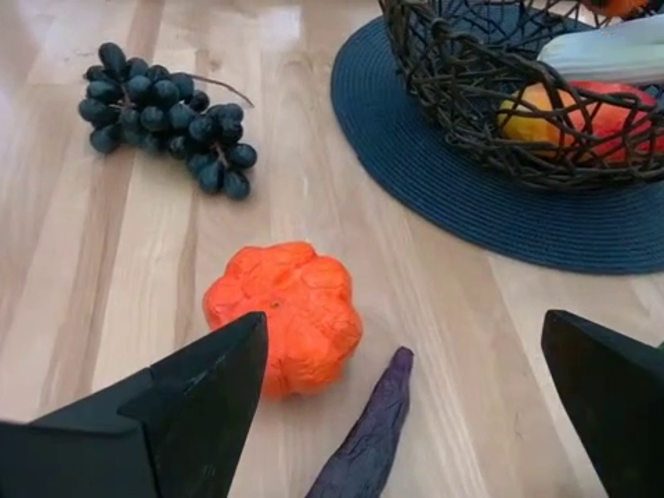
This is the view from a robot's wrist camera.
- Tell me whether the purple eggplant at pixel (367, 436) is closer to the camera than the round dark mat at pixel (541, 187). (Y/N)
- Y.
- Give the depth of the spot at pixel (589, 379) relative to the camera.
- I'd estimate 3.3in.
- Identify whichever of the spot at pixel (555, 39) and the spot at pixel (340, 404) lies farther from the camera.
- My answer is the spot at pixel (555, 39).
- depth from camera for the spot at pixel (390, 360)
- It's roughly 9.7in from the lens.
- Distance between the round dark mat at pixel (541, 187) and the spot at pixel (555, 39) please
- About 5.6in, straight-line.
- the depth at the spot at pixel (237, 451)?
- The depth is 3.5in.
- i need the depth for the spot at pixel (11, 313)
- Roughly 9.9in.
